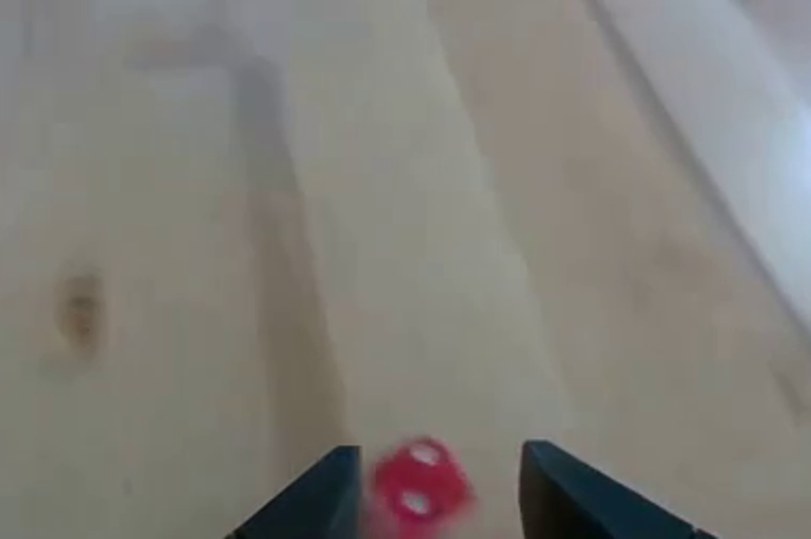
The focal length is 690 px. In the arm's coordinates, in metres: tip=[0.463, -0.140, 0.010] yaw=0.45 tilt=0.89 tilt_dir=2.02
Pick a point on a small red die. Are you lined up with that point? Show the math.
Small red die: at (419, 493)
Going straight down, the gripper lands at: (449, 508)
Offset right in the picture: about -0.005 m
Offset up in the picture: about 0.003 m
Picture right, in the arm's axes = (cos(yaw), sin(yaw)) = (cos(0.45), sin(0.45)) = (0.900, 0.435)
Picture up, in the arm's axes = (-sin(yaw), cos(yaw)) = (-0.435, 0.900)
Move = offset right * picture right + offset up * picture up = -0.005 * (0.900, 0.435) + 0.003 * (-0.435, 0.900) = (-0.006, 0.001) m
New position = tip + move = (0.463, -0.140) + (-0.006, 0.001) = (0.457, -0.139) m
Length of the move = sqrt((-0.006)^2 + 0.001^2) = 0.006 m
Lined up (within 0.02 m)? 0.006 < 0.02, so yes
